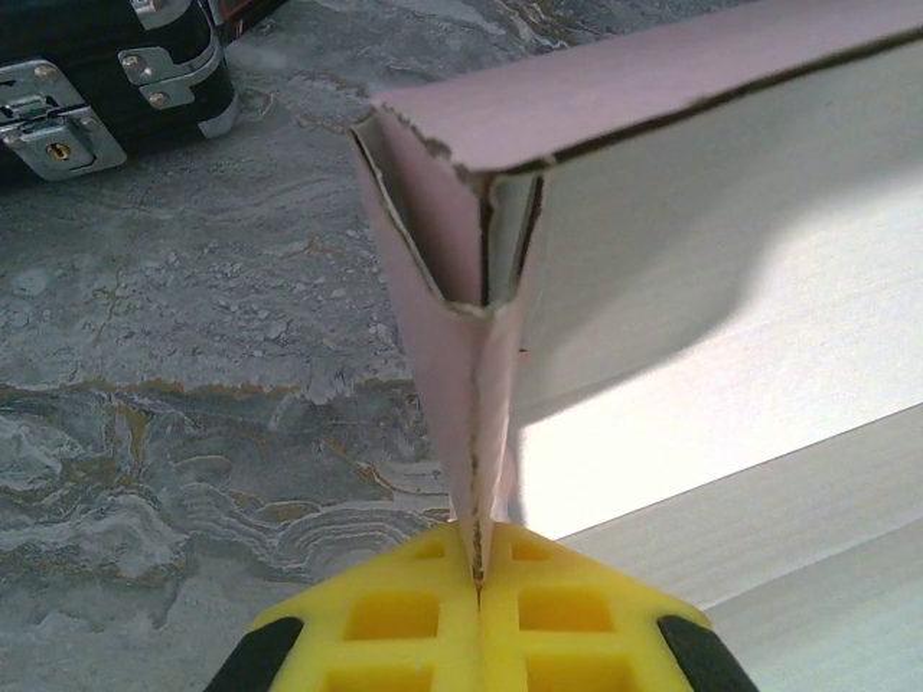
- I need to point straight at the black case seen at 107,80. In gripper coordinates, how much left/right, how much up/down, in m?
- Left 0.11 metres, then up 0.07 metres
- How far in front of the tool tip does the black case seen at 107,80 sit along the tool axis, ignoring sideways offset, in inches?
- 4 inches
